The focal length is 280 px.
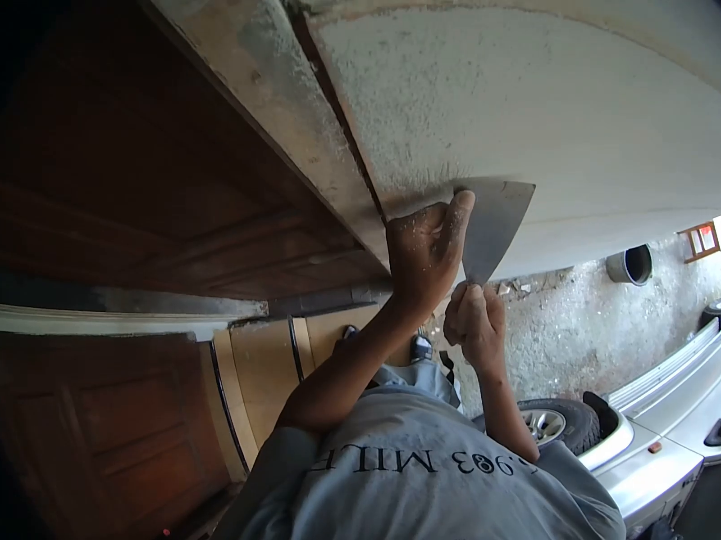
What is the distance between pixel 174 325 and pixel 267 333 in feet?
1.580

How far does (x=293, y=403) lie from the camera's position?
0.306m

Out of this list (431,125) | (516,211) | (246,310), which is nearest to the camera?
(431,125)

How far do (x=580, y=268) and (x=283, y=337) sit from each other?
1.870m

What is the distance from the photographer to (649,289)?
1328 millimetres

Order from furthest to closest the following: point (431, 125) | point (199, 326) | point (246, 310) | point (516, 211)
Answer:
point (246, 310)
point (199, 326)
point (516, 211)
point (431, 125)

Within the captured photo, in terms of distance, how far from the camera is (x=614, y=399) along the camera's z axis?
879 mm

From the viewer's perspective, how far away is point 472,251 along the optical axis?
238mm

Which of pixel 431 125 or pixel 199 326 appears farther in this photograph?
pixel 199 326

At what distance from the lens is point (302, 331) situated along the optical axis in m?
1.367

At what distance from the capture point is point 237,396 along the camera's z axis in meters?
1.243

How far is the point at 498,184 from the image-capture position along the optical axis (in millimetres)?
196

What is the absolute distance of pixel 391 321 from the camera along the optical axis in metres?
0.257

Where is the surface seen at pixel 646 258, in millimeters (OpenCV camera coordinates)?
(2060, -118, 1197)

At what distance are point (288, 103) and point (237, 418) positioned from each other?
1.461 m

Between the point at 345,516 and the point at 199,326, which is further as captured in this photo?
the point at 199,326

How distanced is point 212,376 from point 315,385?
3.836 feet

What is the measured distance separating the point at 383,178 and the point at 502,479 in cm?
27.4

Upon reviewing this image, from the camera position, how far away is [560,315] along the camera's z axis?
141.0 centimetres

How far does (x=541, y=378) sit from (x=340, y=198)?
69.85 inches

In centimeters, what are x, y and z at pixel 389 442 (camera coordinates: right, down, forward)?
(2.4, 16.7, 23.1)

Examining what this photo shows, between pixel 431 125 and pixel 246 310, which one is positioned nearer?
pixel 431 125

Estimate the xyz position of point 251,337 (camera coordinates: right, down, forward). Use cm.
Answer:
(-56.4, 33.6, 131.8)
